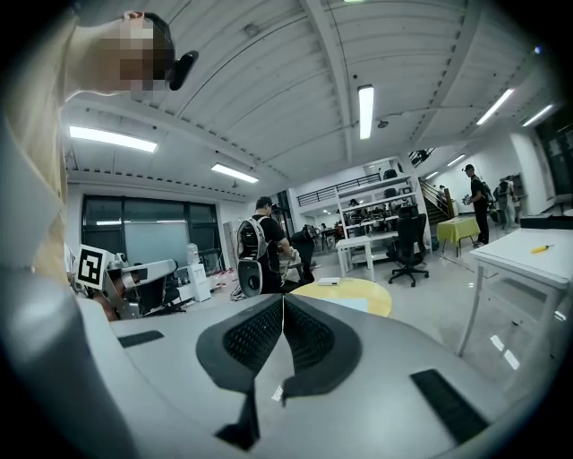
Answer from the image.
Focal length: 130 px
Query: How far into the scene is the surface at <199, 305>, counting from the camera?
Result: The camera is 2319 mm from the surface at <199, 305>.
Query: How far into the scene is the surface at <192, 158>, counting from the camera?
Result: The camera is 2150 mm from the surface at <192, 158>.
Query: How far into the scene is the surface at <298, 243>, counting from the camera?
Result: The camera is 2048 mm from the surface at <298, 243>.
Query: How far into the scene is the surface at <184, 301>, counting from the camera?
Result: The camera is 2317 mm from the surface at <184, 301>.
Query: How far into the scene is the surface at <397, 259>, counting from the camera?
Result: The camera is 1650 mm from the surface at <397, 259>.
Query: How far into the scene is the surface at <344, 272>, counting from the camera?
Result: The camera is 2243 mm from the surface at <344, 272>.
